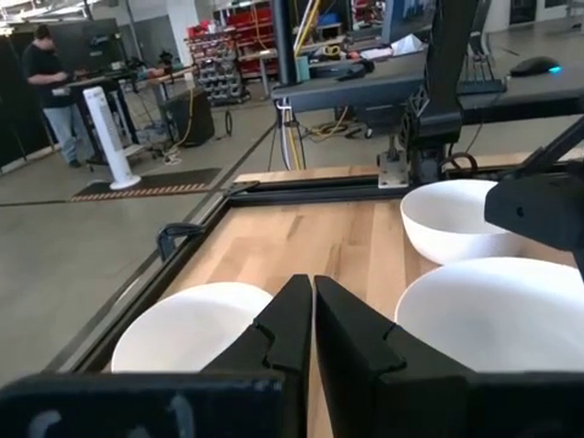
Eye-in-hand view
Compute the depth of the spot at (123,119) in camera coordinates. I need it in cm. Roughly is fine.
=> I'd estimate 384 cm.
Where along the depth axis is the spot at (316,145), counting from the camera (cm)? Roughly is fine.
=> The spot at (316,145) sits about 362 cm away.
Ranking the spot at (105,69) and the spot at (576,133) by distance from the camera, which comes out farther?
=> The spot at (105,69) is further.
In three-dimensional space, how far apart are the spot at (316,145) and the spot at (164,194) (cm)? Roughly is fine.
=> Close to 142 cm.
